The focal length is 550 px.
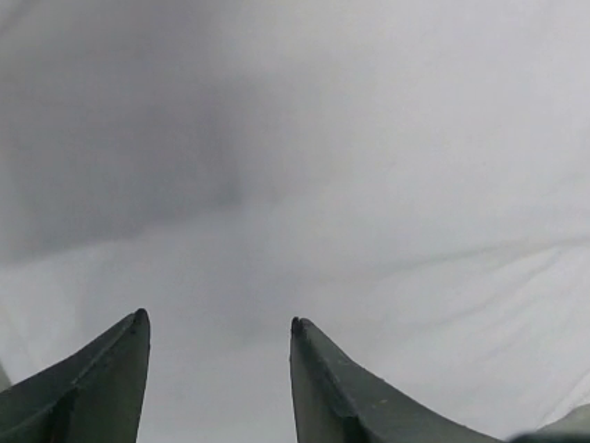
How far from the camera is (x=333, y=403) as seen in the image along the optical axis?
0.087 m

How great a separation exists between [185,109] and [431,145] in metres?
0.091

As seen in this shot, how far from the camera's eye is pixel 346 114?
18.5 centimetres

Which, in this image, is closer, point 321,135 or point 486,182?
point 321,135

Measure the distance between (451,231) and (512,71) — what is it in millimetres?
63

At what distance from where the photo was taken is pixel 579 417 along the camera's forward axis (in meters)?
0.341

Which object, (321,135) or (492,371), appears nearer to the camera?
(321,135)

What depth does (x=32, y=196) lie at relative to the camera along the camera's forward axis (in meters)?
0.157

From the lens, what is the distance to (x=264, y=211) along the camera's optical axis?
0.190 meters

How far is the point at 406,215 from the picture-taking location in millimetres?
215

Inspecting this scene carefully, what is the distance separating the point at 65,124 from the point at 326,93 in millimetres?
81

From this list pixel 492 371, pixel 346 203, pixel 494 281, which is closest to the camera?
pixel 346 203

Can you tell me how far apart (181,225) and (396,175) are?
0.263 ft

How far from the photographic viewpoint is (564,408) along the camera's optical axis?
0.329 metres

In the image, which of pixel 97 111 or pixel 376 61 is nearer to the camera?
pixel 97 111

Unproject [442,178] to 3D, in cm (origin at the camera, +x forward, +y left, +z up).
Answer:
(21.3, -5.5, 1.6)

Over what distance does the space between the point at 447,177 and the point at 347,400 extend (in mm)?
142

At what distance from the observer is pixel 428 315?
9.69 inches

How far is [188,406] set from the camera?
0.719 feet

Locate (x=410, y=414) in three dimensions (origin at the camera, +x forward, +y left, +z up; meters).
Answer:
(0.083, -0.018, -0.030)

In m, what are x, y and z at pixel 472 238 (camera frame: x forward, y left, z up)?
(0.234, -0.073, -0.007)

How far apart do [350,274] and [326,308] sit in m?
0.018

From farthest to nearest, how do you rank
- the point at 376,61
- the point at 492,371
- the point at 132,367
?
the point at 492,371 > the point at 376,61 > the point at 132,367
